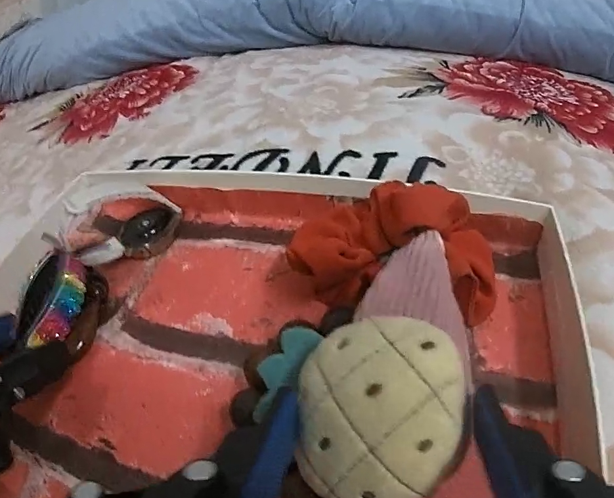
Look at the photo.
Taking depth into account, pixel (215, 52) and the orange scrunchie at (381, 237) are 0.561 meters apart.
Of the two, pixel (263, 145) and the orange scrunchie at (381, 237), the one nearest the camera is the orange scrunchie at (381, 237).
Seen from the camera, of pixel (144, 142) and pixel (507, 338) the further one is pixel (144, 142).
Taking depth into account, pixel (144, 142) and pixel (143, 10) are 0.415 meters apart.
In camera coordinates, pixel (584, 221) has a depth of 0.216 meters.
The distance between the lens and pixel (593, 206) is 0.227 meters.
A straight line from pixel (263, 145) to pixel (507, 338) would be 0.244 meters long.
The z-distance from the camera to pixel (143, 10) is 0.603 meters.
